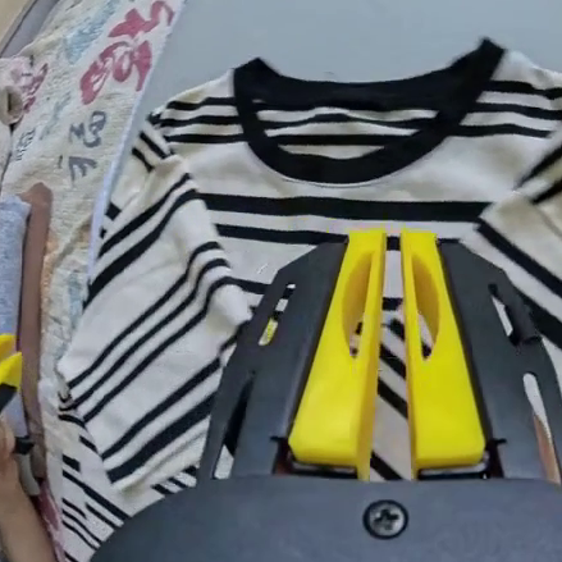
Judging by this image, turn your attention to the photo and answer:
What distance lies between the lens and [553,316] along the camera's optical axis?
170 mm

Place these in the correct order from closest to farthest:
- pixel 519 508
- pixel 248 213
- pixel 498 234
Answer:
pixel 519 508 → pixel 498 234 → pixel 248 213

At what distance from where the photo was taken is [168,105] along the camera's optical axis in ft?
1.072

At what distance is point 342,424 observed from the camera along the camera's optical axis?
66 millimetres

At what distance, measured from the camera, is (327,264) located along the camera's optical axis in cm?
10.2

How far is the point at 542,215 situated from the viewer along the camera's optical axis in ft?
0.577

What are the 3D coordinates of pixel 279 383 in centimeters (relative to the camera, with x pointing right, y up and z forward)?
(-0.1, -2.1, 7.6)

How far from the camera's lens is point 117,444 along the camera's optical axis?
317 millimetres

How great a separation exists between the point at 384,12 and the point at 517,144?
18.9 centimetres

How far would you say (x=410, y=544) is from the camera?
0.138 feet

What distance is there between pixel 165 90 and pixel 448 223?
1.159 ft

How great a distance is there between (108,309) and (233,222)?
15.9 centimetres

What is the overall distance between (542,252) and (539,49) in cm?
17.6

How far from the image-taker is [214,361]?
0.284 meters

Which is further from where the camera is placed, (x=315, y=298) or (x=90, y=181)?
(x=90, y=181)

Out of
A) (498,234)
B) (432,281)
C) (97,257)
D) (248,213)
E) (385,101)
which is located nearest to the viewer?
(432,281)

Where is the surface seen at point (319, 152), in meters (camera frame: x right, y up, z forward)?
(0.027, 0.097, 0.264)

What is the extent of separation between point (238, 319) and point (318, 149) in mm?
142

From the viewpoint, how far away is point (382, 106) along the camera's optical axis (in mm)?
242

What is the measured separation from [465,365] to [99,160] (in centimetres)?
51.4

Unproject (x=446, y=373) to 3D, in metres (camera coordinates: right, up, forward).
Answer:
(0.033, -0.020, 0.069)

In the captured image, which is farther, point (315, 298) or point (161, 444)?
point (161, 444)

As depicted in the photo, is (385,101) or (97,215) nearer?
(385,101)
